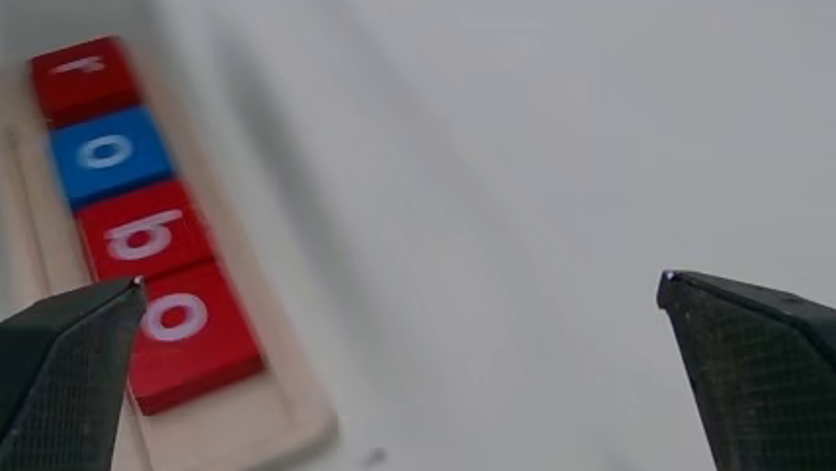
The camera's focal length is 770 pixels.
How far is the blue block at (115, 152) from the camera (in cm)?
21.8
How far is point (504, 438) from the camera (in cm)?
17.7
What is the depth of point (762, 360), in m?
0.081
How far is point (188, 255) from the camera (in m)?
0.204
